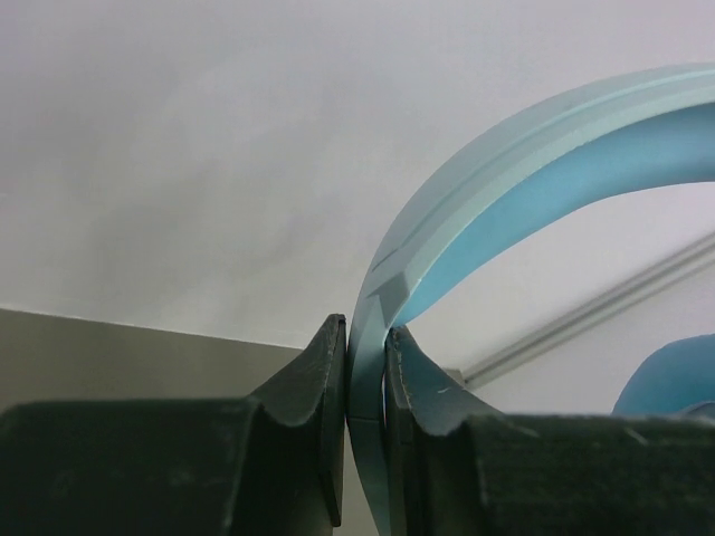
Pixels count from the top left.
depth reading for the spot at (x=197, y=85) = 20 cm
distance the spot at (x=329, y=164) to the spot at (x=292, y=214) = 5 cm
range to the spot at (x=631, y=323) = 67 cm
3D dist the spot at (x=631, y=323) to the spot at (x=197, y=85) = 70 cm
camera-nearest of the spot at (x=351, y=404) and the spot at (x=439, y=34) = the spot at (x=351, y=404)
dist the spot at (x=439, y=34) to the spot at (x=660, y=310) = 62 cm
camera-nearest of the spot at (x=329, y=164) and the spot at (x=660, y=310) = the spot at (x=329, y=164)
